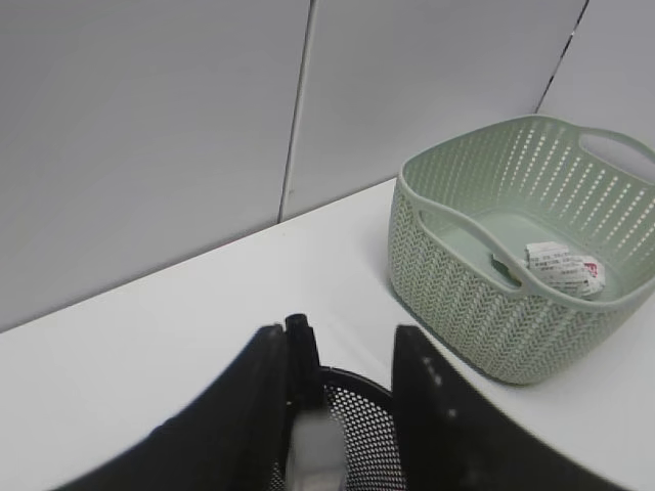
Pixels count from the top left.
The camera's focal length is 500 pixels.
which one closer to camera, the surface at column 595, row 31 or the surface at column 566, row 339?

surface at column 566, row 339

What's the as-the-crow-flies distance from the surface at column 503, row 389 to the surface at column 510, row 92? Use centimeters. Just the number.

34.0

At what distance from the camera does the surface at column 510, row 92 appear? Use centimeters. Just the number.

53.0

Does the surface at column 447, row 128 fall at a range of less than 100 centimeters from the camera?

yes

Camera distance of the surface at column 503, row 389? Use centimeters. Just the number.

30.4

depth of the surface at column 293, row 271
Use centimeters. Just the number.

35.4

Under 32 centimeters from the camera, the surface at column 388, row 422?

yes

